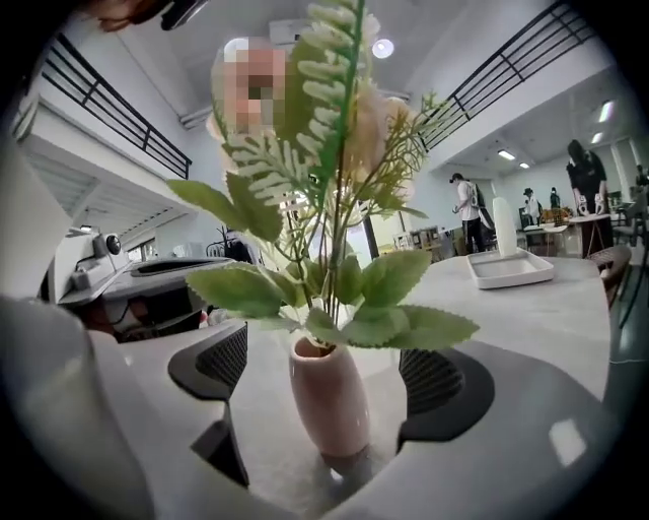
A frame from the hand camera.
How far away does the surface at (257, 356) sit from the point where this was shot in metres?

Approx. 0.28 meters.

What is the depth value of the surface at (256, 385) in metres?

Approx. 0.19 meters.

Which object lies further away from the lens, the surface at (405, 236) or the surface at (423, 141)?

The surface at (423, 141).

